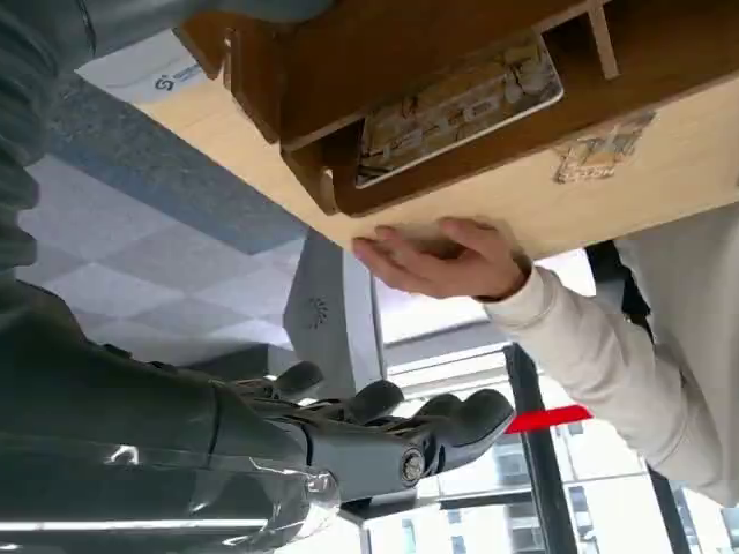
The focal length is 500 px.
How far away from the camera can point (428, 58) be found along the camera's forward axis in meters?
0.14

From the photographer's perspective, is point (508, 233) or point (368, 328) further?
point (368, 328)

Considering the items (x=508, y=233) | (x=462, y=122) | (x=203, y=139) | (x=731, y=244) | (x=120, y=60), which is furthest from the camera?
(x=731, y=244)

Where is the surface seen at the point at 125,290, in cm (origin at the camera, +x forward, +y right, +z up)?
(245.6, -119.9, -6.6)

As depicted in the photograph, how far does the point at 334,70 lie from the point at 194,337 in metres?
3.35

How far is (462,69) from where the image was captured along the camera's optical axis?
5.56 inches

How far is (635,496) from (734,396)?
9.216 feet

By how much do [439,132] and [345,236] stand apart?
1.195 ft

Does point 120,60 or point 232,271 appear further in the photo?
point 232,271

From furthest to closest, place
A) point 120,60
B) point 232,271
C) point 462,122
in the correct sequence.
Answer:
point 232,271
point 120,60
point 462,122

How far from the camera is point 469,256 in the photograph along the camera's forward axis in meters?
0.49

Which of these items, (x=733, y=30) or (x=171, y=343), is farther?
(x=171, y=343)

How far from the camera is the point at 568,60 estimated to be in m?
0.15

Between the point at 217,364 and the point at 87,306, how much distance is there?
4.459ft

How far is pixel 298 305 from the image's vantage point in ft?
4.67

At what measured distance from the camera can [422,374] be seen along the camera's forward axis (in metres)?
4.04

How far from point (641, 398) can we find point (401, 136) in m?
0.70

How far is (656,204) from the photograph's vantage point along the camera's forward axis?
491 millimetres

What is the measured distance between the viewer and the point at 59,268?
2.17 m

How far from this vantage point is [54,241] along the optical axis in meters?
1.95

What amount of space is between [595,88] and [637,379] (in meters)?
0.65

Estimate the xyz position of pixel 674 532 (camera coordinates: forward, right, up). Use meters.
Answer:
(2.820, 1.762, -1.477)

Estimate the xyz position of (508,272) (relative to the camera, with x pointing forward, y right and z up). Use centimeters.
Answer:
(52.5, 14.7, 0.4)
